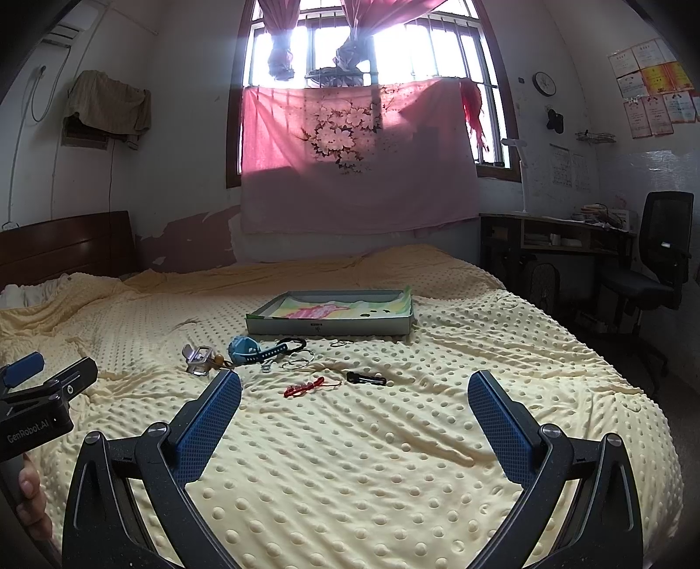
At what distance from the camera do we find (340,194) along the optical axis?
1369mm

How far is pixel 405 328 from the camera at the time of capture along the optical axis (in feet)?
1.62

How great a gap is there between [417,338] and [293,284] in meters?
0.78

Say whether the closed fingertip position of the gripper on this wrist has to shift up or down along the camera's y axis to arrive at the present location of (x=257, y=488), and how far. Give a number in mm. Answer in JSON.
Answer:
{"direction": "down", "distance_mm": 126}

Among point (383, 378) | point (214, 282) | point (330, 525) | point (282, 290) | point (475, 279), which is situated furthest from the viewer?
point (214, 282)

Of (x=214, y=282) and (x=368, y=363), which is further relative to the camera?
(x=214, y=282)

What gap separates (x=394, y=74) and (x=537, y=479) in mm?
1818

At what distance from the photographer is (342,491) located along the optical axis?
18.8 cm

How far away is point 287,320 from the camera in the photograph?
526 millimetres

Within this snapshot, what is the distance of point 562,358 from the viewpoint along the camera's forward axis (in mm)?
346

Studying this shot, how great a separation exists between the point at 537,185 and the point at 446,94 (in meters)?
0.79

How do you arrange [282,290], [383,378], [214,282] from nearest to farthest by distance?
[383,378] < [282,290] < [214,282]

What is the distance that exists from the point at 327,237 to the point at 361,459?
131.4cm

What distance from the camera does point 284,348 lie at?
0.45 m

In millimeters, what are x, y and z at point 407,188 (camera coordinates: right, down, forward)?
(296, -569, 1335)

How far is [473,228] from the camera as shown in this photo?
1379 millimetres

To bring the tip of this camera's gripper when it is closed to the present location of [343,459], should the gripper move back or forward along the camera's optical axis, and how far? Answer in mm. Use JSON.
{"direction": "forward", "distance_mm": 99}

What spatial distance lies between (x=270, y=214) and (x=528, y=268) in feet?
4.44

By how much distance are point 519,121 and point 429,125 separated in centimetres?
64.0

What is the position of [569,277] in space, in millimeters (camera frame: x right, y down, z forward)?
(1452, -121, 1361)

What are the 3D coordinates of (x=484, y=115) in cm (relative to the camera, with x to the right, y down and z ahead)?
(83.7, -113.6, 126.5)

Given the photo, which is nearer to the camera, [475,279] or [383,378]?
[383,378]

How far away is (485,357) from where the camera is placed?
0.40 meters

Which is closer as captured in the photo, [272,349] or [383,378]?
[383,378]

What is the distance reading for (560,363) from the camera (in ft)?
1.11

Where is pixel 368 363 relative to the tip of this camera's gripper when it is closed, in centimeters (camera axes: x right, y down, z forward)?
(2.4, 6.5, 26.5)

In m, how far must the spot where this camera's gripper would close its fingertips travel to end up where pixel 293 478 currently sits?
0.15
